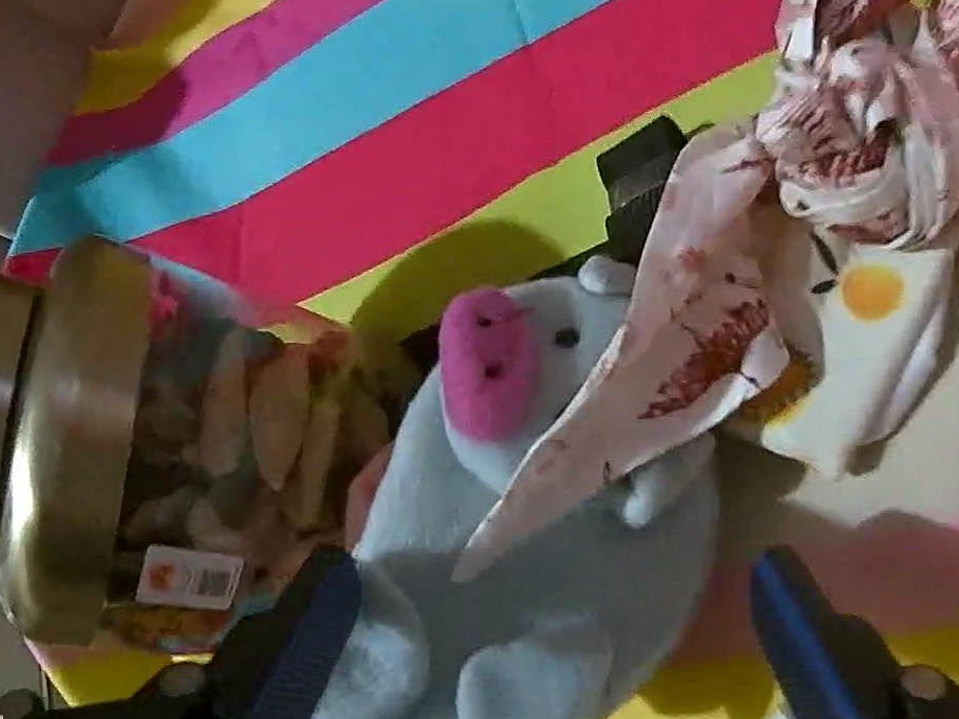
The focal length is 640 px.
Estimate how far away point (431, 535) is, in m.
0.126
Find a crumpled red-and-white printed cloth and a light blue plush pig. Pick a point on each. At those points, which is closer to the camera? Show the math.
Crumpled red-and-white printed cloth: pixel (882, 84), depth ≈ 9.5 cm
Light blue plush pig: pixel (537, 564), depth ≈ 12.3 cm
Depths: 9.5 < 12.3
Closer: crumpled red-and-white printed cloth
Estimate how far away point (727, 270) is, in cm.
12.0
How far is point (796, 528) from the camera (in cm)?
13.9
